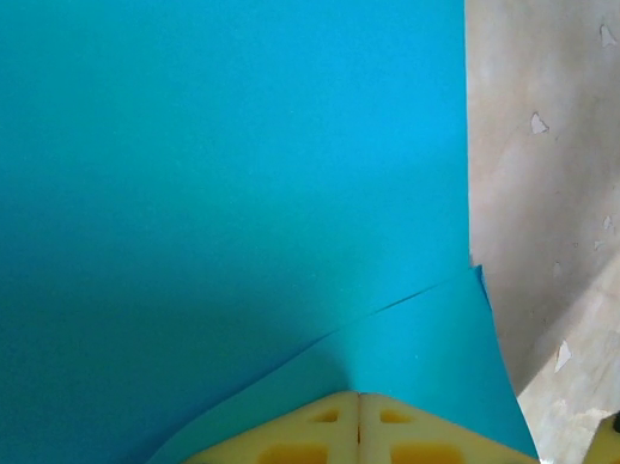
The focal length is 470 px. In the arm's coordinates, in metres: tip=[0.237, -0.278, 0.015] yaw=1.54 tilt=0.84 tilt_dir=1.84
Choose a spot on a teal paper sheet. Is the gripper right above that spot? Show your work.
Teal paper sheet: at (427, 352)
Spot straight below the gripper: (347, 411)
Error right in the picture ~ 0.024 m
Error up in the picture ~ 0.006 m
Picture right, in the arm's axes = (cos(yaw), sin(yaw)) = (cos(1.54), sin(1.54)) = (0.031, 1.000)
Picture up, in the arm's axes = (-sin(yaw), cos(yaw)) = (-1.000, 0.031)
Move = error right * picture right + error up * picture up = 0.024 * (0.031, 1.000) + 0.006 * (-1.000, 0.031) = (-0.005, 0.024) m
New position = tip + move = (0.237, -0.278) + (-0.005, 0.024) = (0.232, -0.254) m
Length of the move = sqrt((-0.005)**2 + 0.024**2) = 0.025 m
Lined up (within 0.02 m)? 0.025 >= 0.02, so no
